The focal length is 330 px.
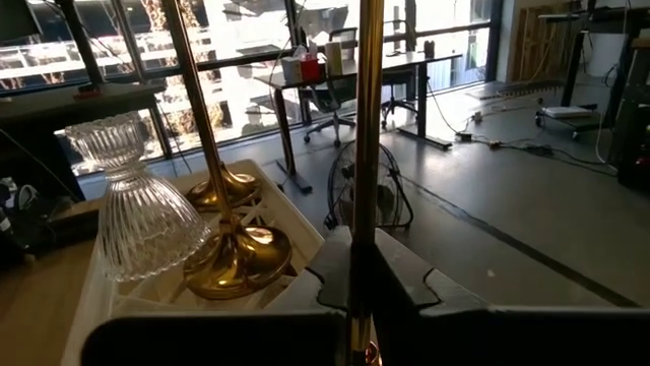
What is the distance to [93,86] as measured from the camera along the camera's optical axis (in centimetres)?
108.3

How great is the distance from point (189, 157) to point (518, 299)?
10.518ft

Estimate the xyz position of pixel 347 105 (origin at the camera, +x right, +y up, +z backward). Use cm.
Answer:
(17.8, 86.1, -360.2)

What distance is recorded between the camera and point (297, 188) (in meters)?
2.56

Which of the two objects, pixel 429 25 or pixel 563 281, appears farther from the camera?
pixel 429 25

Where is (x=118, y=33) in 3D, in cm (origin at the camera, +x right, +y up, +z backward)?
(-191.9, 135.6, -292.8)

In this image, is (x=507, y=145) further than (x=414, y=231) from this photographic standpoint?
Yes

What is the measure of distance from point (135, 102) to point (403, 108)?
320.5 centimetres

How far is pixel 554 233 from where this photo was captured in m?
1.76

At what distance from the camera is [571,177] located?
2.27m

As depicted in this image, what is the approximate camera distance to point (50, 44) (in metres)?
2.64

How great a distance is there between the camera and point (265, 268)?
0.19 m

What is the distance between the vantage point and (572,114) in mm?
2911

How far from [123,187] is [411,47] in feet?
15.02

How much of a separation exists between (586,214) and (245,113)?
3122 millimetres

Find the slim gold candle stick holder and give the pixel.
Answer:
(367,121)

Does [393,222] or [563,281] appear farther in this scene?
[393,222]

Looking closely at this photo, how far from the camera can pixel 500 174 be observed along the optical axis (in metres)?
2.43
